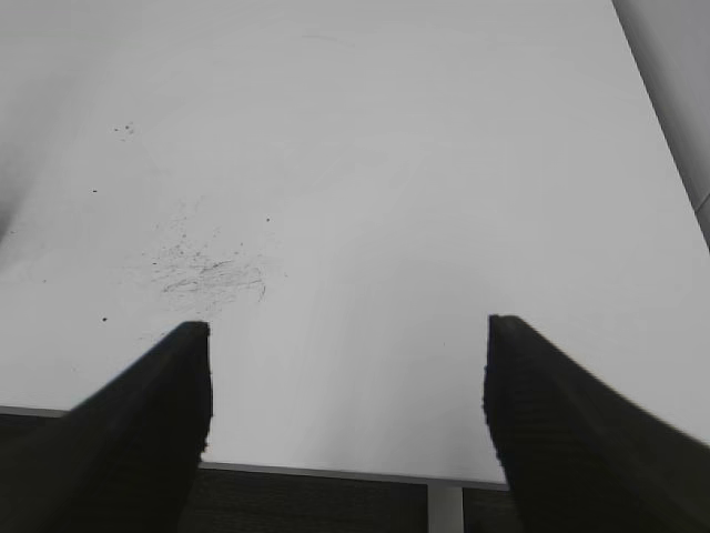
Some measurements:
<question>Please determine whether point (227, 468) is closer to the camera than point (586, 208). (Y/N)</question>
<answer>Y</answer>
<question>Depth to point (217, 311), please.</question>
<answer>39.2 cm</answer>
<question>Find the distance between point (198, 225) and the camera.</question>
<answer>43.8 cm</answer>
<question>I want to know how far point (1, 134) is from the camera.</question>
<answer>49.4 cm</answer>
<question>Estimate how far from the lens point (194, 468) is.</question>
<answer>10.7 cm</answer>
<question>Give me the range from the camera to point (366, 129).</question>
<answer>50.7 cm</answer>
